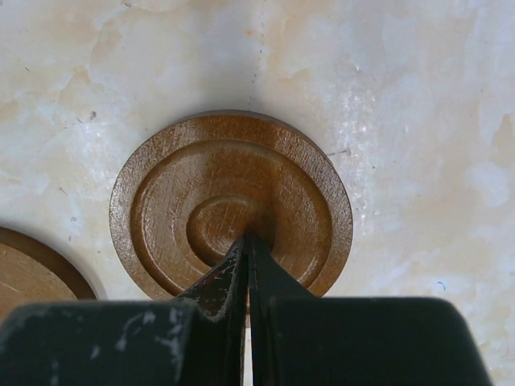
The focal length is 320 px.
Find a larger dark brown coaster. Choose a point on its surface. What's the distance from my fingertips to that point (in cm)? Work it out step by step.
Where the fingertips would meet: pixel (249, 238), depth ≈ 14.9 cm
Larger dark brown coaster: pixel (219, 176), depth ≈ 13.9 cm
Ahead = object depth − fingertip depth = 13.9 − 14.9 = -1.0 cm
Right of the fingertips ≈ -1.3 cm
Down from the fingertips ≈ -2.9 cm
Total distance = √(ahead² + right² + down²) = √((-1.0)² + (-1.3)² + (-2.9)²) = 3.3 cm
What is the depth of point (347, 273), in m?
0.162
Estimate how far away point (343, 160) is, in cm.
13.8
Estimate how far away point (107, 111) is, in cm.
13.3
